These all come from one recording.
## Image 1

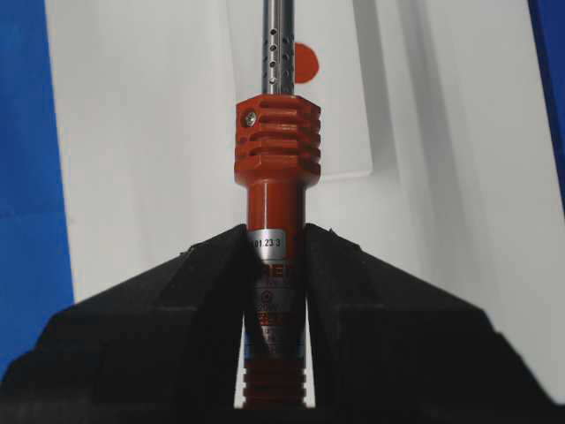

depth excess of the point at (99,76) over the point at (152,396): 0.204 metres
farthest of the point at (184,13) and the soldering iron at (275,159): the point at (184,13)
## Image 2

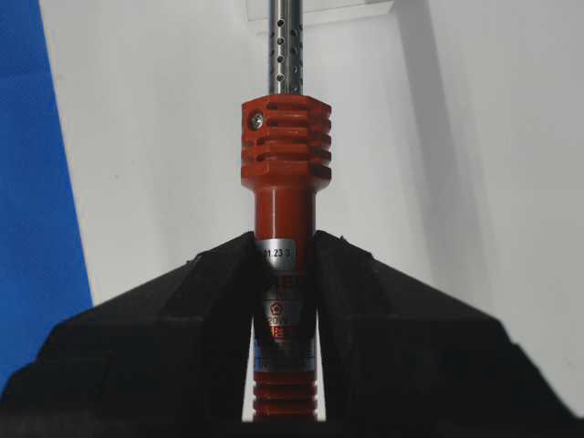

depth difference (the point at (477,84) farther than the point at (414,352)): 0.164 metres
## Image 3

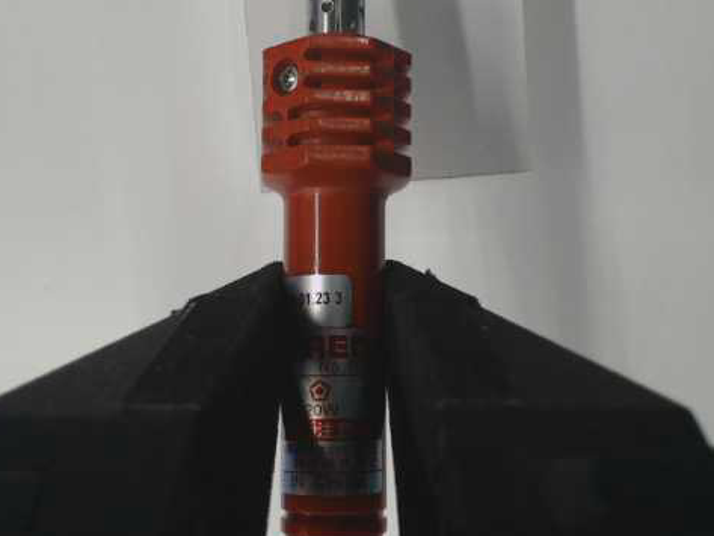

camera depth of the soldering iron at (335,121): 0.147 metres
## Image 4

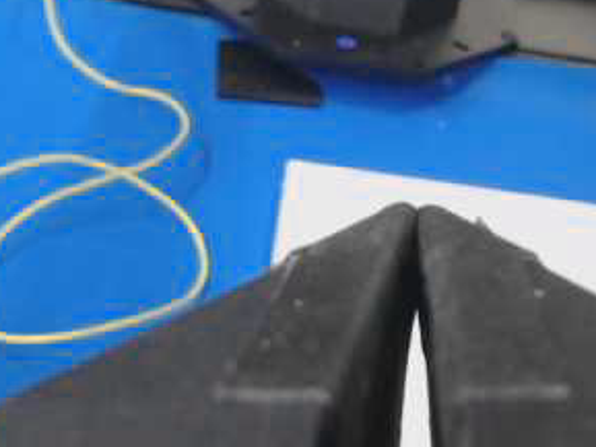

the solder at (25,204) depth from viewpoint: 0.593 metres
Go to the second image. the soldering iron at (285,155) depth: 0.148 metres
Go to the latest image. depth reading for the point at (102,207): 0.596 metres
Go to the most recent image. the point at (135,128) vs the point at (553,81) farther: the point at (553,81)
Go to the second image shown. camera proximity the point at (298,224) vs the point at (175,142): the point at (298,224)
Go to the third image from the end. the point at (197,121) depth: 0.245 metres
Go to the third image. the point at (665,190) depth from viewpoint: 0.217 metres
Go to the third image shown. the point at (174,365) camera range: 0.098 metres
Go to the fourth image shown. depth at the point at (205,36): 0.740 metres
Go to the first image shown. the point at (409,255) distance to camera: 0.256 metres
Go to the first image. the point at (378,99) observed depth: 0.264 metres
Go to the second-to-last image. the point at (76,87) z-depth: 0.215 metres
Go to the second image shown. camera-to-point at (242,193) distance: 0.246 metres
